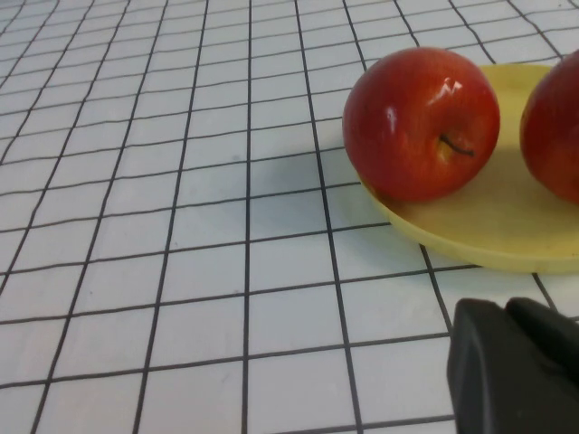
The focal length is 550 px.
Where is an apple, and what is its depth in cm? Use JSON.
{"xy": [421, 121], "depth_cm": 26.6}
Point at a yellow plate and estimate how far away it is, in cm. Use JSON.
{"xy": [503, 221], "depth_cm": 30.0}
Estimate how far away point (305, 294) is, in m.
0.284
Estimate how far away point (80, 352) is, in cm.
27.7
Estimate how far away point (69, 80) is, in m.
0.516
